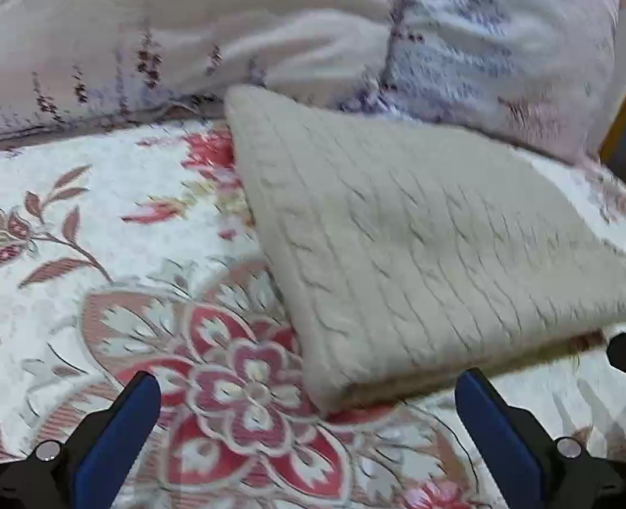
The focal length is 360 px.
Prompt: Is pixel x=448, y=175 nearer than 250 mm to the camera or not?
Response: yes

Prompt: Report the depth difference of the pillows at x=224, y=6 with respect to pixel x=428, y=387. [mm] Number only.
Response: 84

